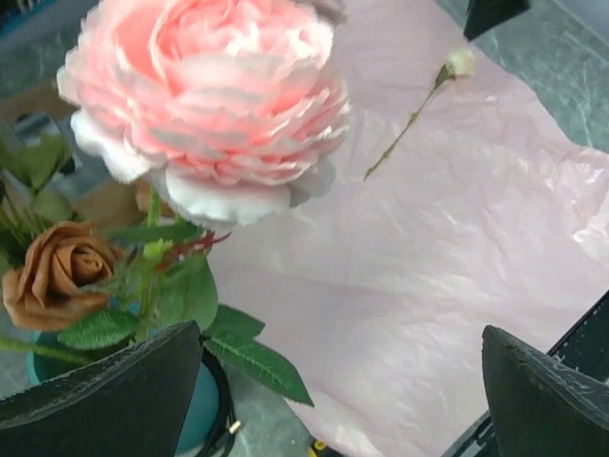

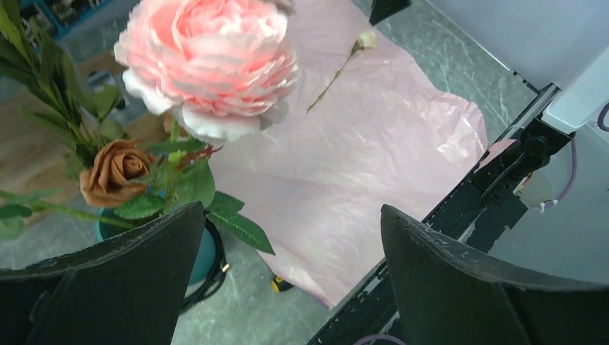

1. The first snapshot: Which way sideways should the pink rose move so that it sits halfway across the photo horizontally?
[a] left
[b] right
b
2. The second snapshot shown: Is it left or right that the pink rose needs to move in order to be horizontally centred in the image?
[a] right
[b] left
a
